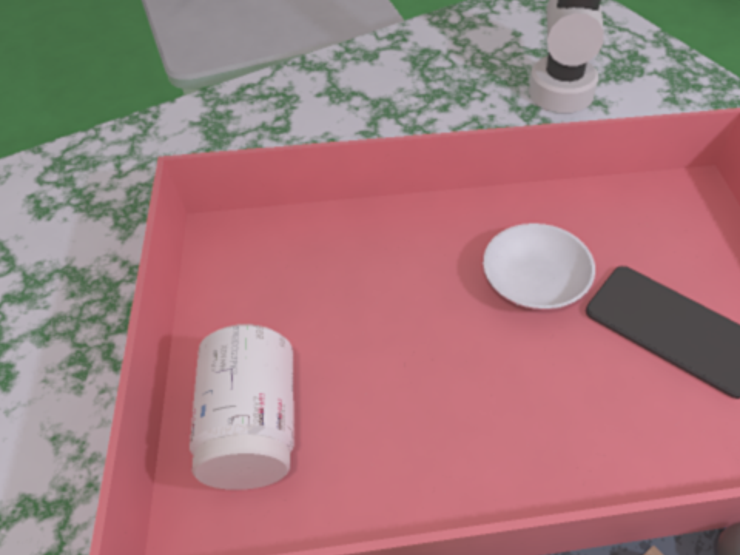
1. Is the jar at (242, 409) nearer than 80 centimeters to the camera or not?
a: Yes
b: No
a
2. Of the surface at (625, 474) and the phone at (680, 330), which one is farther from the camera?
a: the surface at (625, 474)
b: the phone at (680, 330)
b
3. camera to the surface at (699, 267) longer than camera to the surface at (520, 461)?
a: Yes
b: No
a
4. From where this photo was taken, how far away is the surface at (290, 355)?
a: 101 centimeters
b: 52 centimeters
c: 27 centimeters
b
